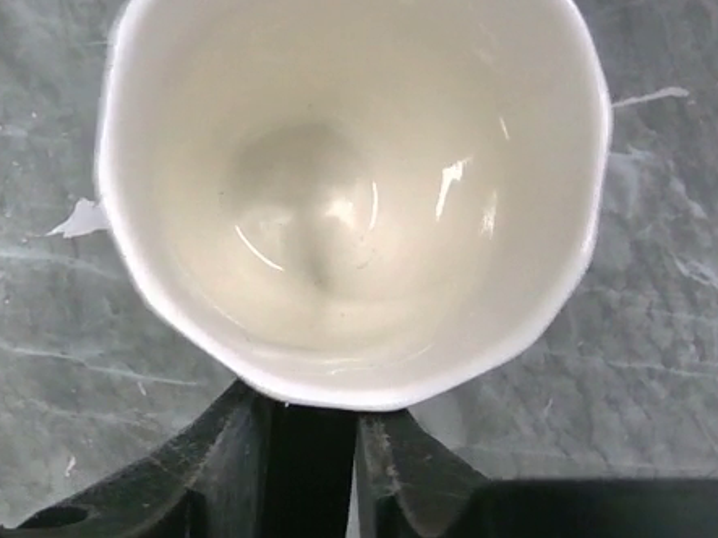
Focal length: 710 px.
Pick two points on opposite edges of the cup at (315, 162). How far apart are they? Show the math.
Real span ≈ 8.4 cm
Edge pixels: (94, 162), (605, 162)
Span in the image = 605 - 94 = 511 px
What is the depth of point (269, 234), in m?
0.153
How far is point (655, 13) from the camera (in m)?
0.237
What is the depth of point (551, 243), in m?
0.121
